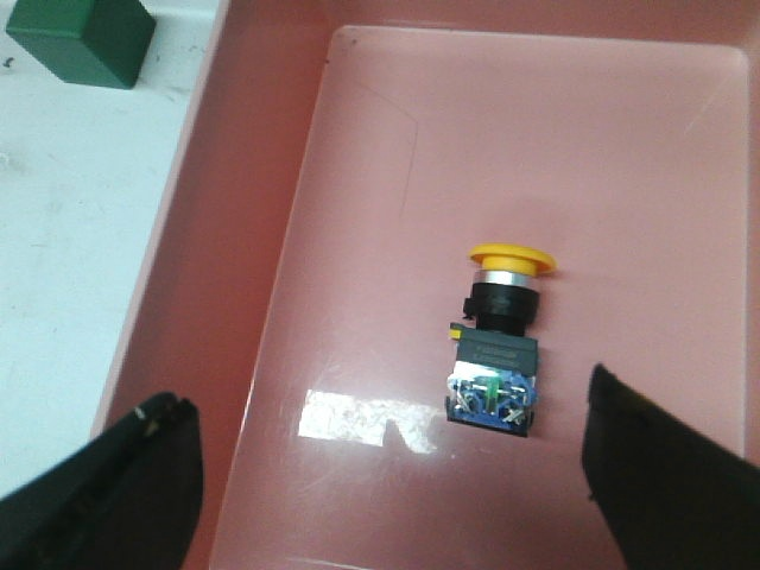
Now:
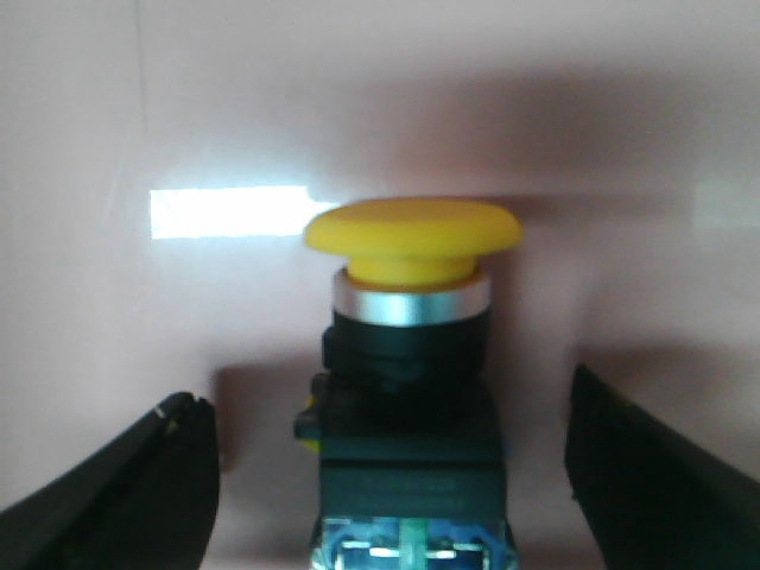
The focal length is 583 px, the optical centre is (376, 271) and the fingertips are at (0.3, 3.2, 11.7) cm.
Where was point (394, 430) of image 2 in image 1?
[493, 330]
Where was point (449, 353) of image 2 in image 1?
[521, 300]
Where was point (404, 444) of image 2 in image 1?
[496, 335]
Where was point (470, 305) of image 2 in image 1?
[533, 286]
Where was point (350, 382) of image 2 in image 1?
[476, 313]
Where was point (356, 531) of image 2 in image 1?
[470, 371]
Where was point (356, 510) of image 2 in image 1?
[472, 359]
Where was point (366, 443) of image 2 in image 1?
[480, 332]
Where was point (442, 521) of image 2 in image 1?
[508, 372]
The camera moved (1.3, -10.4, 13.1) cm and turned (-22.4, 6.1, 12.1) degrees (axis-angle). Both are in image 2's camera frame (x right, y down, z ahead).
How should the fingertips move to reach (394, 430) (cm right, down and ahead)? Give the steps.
Match in image 1: (493, 330)
Lens distortion: small
With the camera's turn undone = (493, 330) rotated by (22.4, -6.1, -12.1) degrees = (418, 79)
Parallax in y = 79 - 430 = -351 px
Pixels from centre = 79 - 271 = -192 px
Depth = (focal length × move down - pixels from centre × move ahead) / parallax = (583 × (-10.4) - (-192) × 13.1) / (-351) = (-6063.2 - (-2515.2)) / (-351) = -3548 / (-351) = 10.1 cm
Right of the camera = (x - centre x) × depth / focal length = (394 - 376) × 10.1 / 583 = 0.3 cm
Down from the camera = (y - centre y) × depth / focal length = (430 - 271) × 10.1 / 583 = 2.8 cm
Offset = (right, down, depth) - fingertips = (0.3, 2.8, 10.1) - (0.3, 3.2, 11.7) = (0.0, -0.4, -1.6) cm
Between the fingers? yes
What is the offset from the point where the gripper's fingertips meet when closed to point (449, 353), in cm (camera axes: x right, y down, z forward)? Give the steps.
Match in image 1: (521, 300)
Lens distortion: small
With the camera's turn undone = (521, 300) rotated by (22.4, -6.1, -12.1) degrees = (442, 40)
Parallax in y = 40 - 353 = -313 px
Pixels from centre = 40 - 271 = -231 px
Depth = (focal length × move down - pixels from centre × move ahead) / parallax = (583 × (-10.4) - (-231) × 13.1) / (-313) = (-6063.2 - (-3026.1)) / (-313) = -3037.1 / (-313) = 9.7 cm
Right of the camera = (x - centre x) × depth / focal length = (449 - 376) × 9.7 / 583 = 1.2 cm
Down from the camera = (y - centre y) × depth / focal length = (353 - 271) × 9.7 / 583 = 1.4 cm
Offset = (right, down, depth) - fingertips = (1.2, 1.4, 9.7) - (0.3, 3.2, 11.7) = (0.9, -1.8, -2.0) cm
Between the fingers? no
